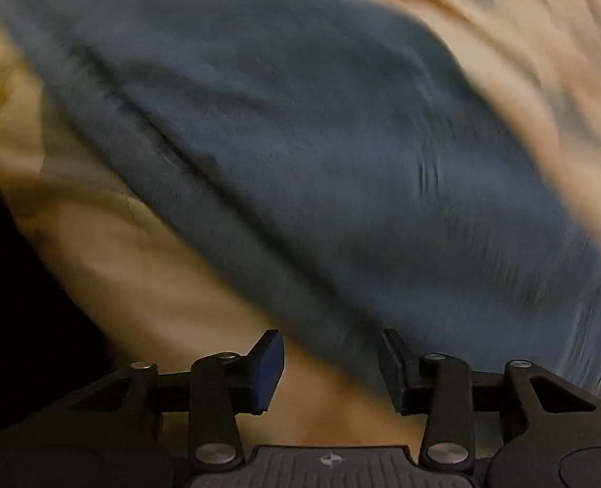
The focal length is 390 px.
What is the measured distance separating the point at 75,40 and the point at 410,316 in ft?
1.041

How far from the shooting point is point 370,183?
0.231 meters

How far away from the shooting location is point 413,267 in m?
0.210

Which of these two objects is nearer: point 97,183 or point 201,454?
point 201,454

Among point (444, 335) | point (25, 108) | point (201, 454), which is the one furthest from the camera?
point (25, 108)

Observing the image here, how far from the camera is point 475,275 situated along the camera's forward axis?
0.692 feet

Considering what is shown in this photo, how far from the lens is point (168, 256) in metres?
0.213

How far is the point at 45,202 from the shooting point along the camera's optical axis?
22.1 cm

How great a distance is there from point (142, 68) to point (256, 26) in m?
0.093

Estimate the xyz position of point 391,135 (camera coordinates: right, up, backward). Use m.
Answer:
(0.060, 0.073, -0.251)

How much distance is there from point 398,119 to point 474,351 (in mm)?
162

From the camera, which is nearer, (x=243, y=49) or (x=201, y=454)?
(x=201, y=454)

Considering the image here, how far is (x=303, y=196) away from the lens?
0.715 ft

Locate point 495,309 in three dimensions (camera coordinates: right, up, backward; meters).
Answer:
(0.111, -0.037, -0.203)

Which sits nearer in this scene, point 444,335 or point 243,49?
point 444,335

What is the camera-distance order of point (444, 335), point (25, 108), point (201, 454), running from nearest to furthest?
1. point (201, 454)
2. point (444, 335)
3. point (25, 108)

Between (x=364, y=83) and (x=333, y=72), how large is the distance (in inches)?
0.94

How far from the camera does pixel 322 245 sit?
0.680 feet

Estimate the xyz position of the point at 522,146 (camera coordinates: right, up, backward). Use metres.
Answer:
(0.184, 0.083, -0.284)

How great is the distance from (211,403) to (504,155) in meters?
0.274

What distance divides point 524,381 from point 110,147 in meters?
0.238

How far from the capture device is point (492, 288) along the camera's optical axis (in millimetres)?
208

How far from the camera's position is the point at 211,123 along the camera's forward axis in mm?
230
